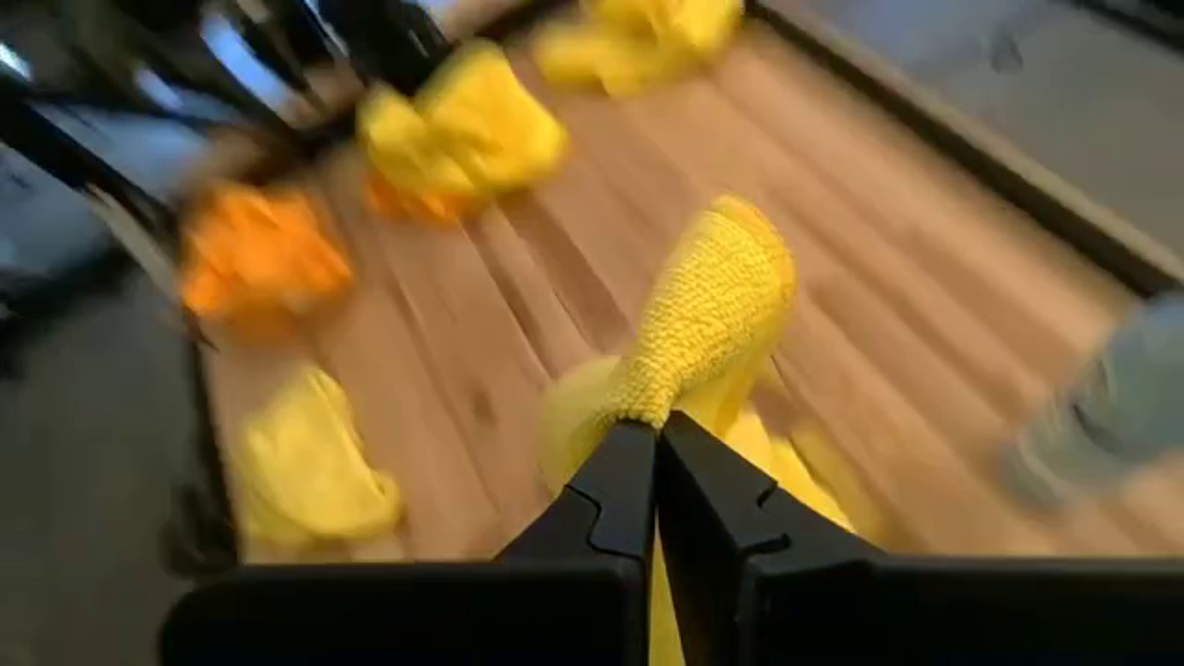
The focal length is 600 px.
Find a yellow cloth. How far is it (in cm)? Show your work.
Pixel: (319, 496)
Edges: (242, 506), (360, 440)
Apparent size = √((360 − 242)² + (506 − 440)²) = 135 px
Actual size ≈ 11.6 cm
Depth = focal length × actual size ÷ apparent size = 600 × 11.6 ÷ 135 = 51.6 cm
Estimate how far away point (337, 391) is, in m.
0.579
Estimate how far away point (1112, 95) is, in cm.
152.1
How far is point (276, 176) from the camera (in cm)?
77.6
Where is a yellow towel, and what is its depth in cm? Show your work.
Pixel: (642, 39)
Edges: (535, 48), (720, 48)
Apparent size = 720 − 535 = 185 px
Actual size ≈ 22.9 cm
Depth = focal length × actual size ÷ apparent size = 600 × 22.9 ÷ 185 = 74.3 cm
